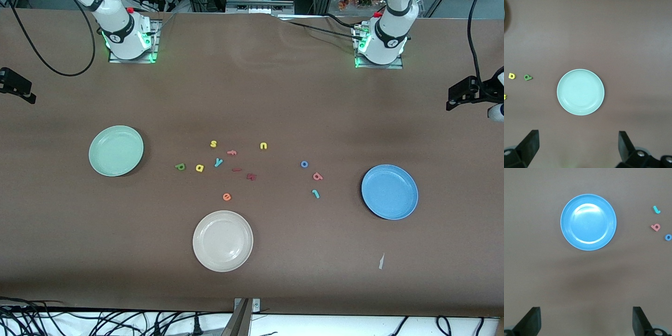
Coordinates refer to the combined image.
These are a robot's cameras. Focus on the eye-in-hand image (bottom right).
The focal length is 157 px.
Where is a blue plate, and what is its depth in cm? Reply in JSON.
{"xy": [588, 221], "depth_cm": 57.0}
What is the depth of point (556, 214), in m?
0.565
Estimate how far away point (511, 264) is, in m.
0.594
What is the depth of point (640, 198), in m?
0.566
